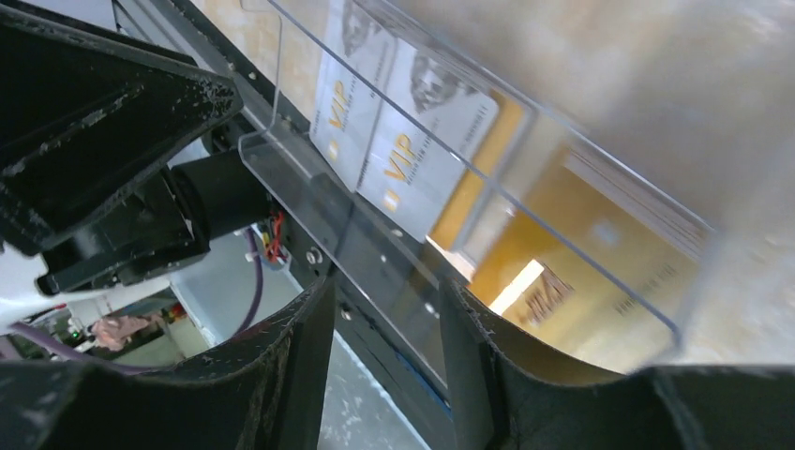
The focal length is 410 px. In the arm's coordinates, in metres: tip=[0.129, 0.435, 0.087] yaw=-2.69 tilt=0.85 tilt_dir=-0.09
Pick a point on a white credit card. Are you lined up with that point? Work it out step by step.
White credit card: pixel (360, 41)
Going straight down, the gripper lands at: (488, 225)
Error right in the picture ≈ -0.067 m
Error up in the picture ≈ 0.077 m
Picture right, in the arm's axes = (cos(yaw), sin(yaw)) = (cos(-2.69), sin(-2.69)) = (-0.900, -0.436)
Picture up, in the arm's axes = (-sin(yaw), cos(yaw)) = (0.436, -0.900)
Move = error right × picture right + error up × picture up = -0.067 × (-0.900, -0.436) + 0.077 × (0.436, -0.900) = (0.094, -0.040) m
New position = tip + move = (0.129, 0.435) + (0.094, -0.040) = (0.223, 0.395) m
Distance to move = √(0.094² + (-0.040)²) = 0.102 m
Lined up (within 0.02 m)? 0.102 ≥ 0.02, so no
